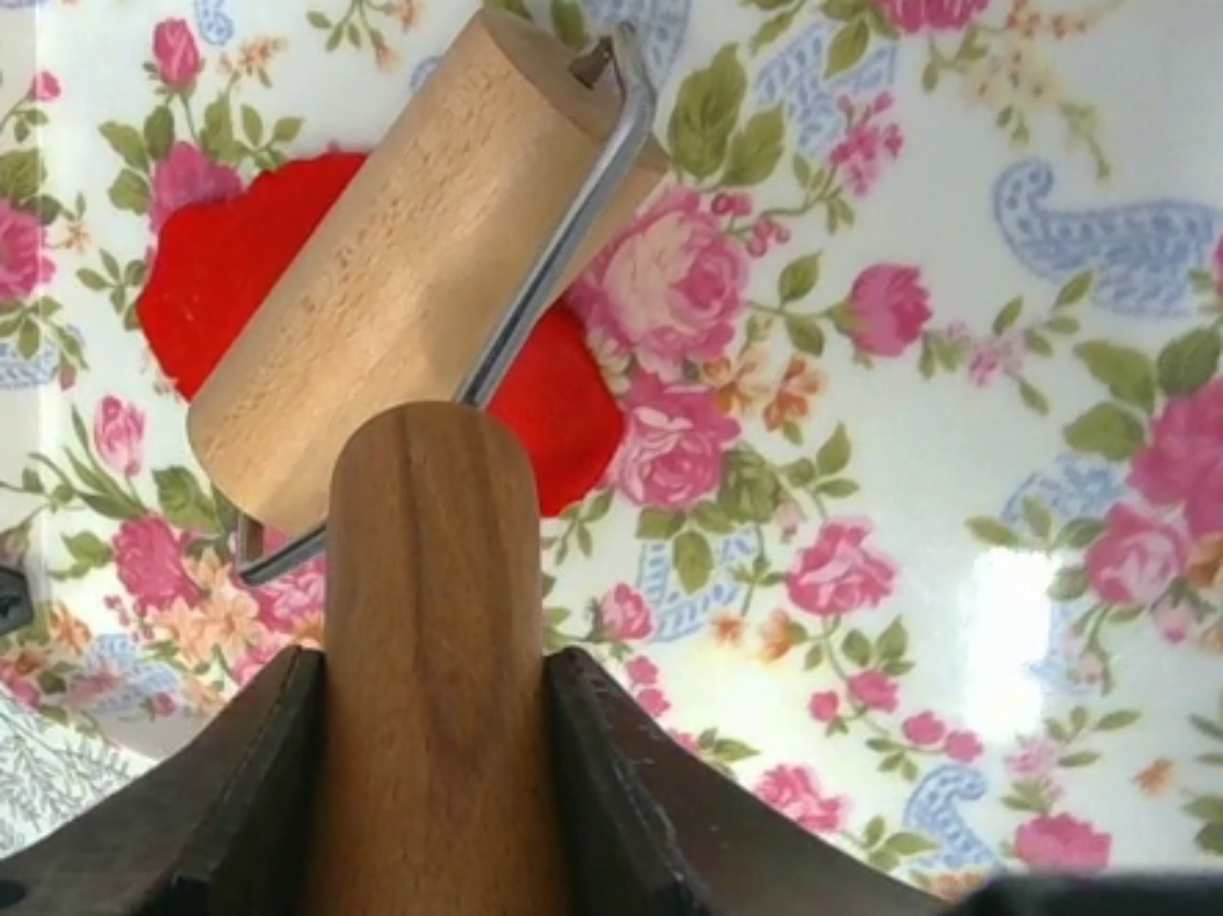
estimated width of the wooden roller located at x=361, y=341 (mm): 35
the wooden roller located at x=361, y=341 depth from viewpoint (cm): 20.0
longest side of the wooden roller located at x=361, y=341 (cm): 9.7
